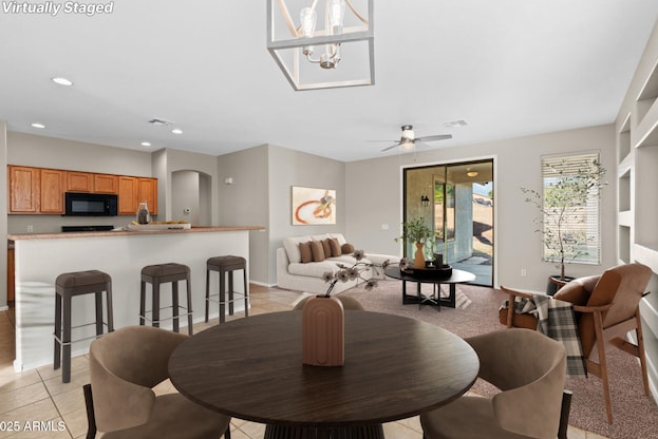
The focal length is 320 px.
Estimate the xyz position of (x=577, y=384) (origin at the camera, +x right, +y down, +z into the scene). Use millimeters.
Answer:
(1894, 1262, 2439)

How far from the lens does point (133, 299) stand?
3269 mm

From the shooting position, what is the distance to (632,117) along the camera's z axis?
3312 millimetres

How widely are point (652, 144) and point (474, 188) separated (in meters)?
3.28

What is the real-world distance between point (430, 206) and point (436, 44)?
427 cm

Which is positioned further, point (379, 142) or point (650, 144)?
point (379, 142)

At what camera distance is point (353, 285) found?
18.8ft

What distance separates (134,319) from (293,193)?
356 centimetres

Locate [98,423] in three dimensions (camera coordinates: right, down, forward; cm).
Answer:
(-75, 66, 103)

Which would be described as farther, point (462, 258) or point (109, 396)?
point (462, 258)

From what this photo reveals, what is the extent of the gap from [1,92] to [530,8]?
197 inches

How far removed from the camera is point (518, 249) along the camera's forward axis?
531 centimetres

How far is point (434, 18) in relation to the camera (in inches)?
86.5

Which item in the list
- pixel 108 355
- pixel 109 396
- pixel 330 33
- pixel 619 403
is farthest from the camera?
pixel 619 403

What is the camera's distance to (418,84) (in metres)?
3.26

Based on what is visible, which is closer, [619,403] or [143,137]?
[619,403]

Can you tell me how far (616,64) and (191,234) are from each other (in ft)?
14.9

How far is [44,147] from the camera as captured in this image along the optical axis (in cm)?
517

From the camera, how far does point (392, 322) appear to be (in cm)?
156

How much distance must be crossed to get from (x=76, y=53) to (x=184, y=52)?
0.89 meters

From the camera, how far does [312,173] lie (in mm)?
6711

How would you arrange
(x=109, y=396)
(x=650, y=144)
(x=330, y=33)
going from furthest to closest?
1. (x=650, y=144)
2. (x=330, y=33)
3. (x=109, y=396)

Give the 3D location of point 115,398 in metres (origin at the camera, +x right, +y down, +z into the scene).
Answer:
(-0.69, 0.58, 1.03)
